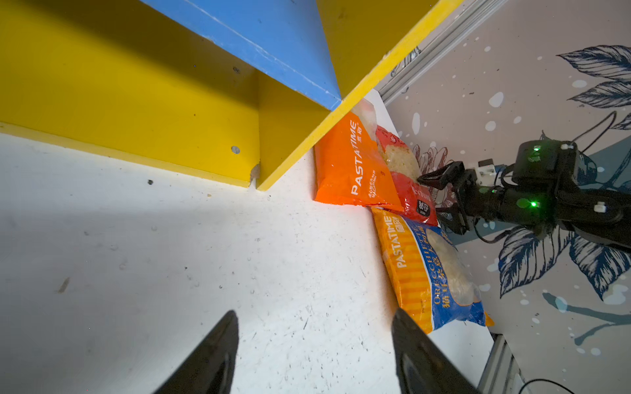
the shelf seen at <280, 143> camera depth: 23.6 centimetres
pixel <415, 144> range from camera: 71.7 centimetres
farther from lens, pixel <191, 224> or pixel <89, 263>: pixel <191, 224>
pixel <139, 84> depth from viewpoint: 21.0 centimetres
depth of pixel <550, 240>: 49.3 centimetres
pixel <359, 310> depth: 28.6 centimetres
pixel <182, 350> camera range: 16.1 centimetres
